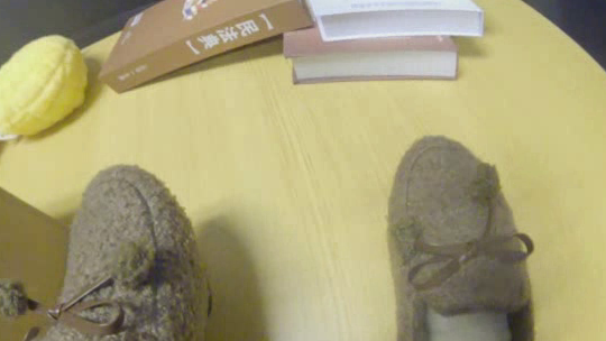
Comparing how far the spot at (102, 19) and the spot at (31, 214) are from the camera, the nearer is the spot at (31, 214).
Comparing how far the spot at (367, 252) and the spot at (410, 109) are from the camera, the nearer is the spot at (367, 252).
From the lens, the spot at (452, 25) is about 0.32 m away.
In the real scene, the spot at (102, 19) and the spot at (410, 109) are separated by 0.67 m, point to point.
